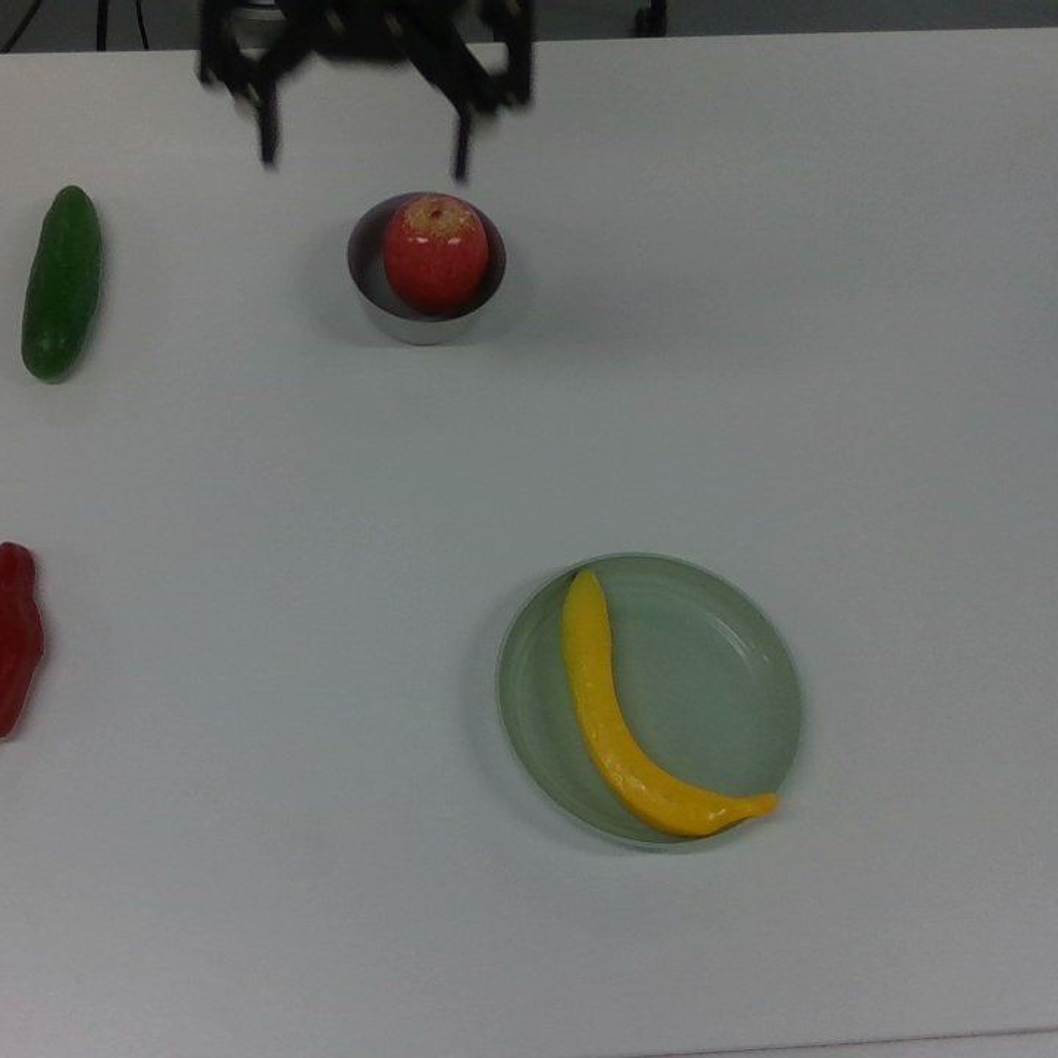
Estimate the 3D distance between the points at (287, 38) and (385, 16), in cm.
4.6
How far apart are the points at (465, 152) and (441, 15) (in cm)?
7.4
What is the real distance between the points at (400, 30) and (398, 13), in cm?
0.7
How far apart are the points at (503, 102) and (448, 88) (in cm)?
2.5
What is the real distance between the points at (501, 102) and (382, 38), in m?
0.06
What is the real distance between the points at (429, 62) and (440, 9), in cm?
2.3
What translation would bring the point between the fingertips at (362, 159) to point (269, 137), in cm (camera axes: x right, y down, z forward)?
-4.4, -0.7, -1.3
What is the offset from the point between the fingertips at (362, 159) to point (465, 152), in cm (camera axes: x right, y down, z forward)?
4.9, 0.2, -1.8
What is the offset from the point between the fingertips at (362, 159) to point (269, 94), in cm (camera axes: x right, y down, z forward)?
-4.3, -2.2, -3.0
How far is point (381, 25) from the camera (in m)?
0.56
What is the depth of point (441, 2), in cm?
55.5
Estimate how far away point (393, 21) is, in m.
0.55
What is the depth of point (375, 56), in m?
0.58
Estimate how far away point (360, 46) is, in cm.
57.5
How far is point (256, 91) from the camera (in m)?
0.60
